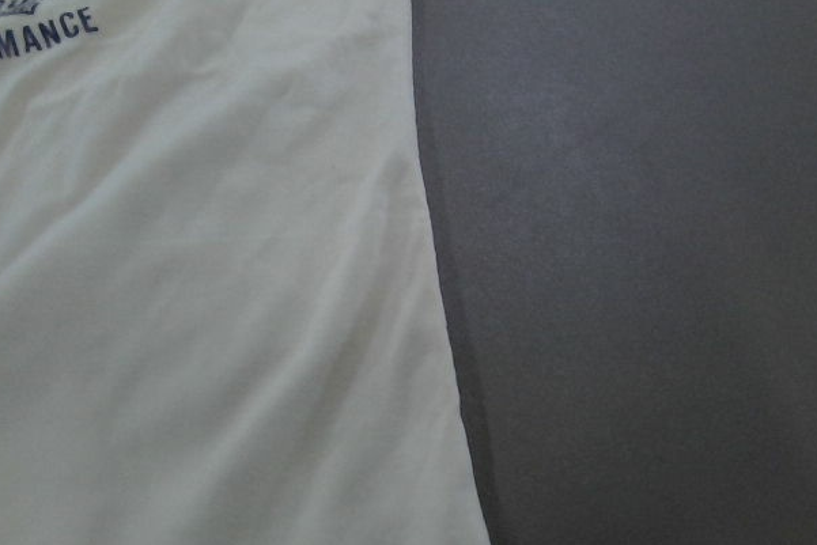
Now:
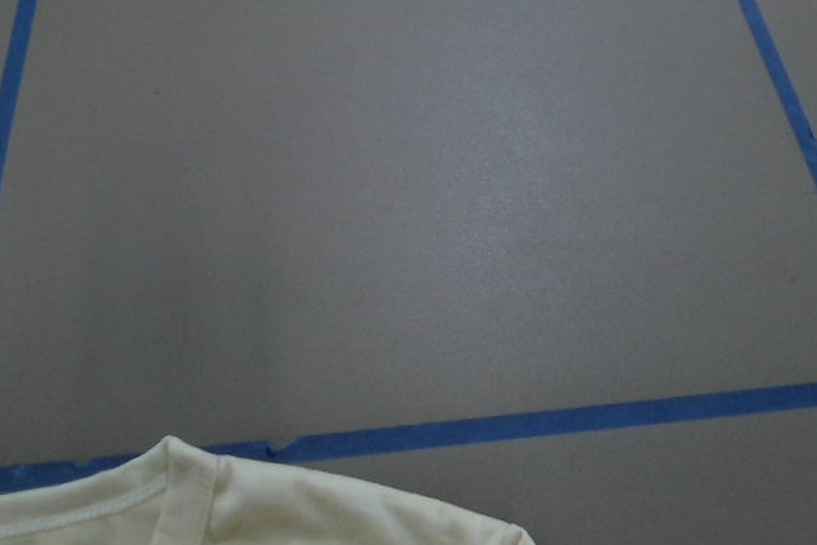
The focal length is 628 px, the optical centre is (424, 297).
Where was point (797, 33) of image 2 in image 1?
out of view
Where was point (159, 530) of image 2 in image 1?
out of view
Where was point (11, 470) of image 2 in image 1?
out of view
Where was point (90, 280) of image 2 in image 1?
out of view
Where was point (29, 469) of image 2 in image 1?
out of view
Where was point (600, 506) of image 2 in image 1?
out of view
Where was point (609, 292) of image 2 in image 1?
out of view
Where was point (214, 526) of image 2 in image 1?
out of view
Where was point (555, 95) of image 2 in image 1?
out of view
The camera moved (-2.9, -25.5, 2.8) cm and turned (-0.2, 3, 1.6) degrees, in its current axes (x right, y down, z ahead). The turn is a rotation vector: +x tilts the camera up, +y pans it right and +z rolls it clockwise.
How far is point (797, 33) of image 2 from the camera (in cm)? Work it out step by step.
In image 1: out of view, so can't triangulate
Depth by eye ≈ 34.5 cm
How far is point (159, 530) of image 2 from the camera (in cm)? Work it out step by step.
In image 1: out of view, so can't triangulate
Depth by eye ≈ 23.1 cm
